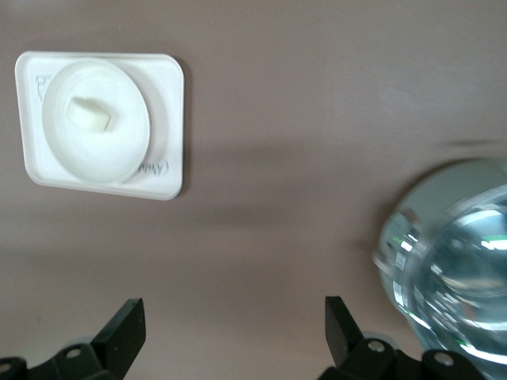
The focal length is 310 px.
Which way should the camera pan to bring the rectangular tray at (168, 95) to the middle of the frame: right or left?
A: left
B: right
A
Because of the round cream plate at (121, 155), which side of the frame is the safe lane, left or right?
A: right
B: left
A
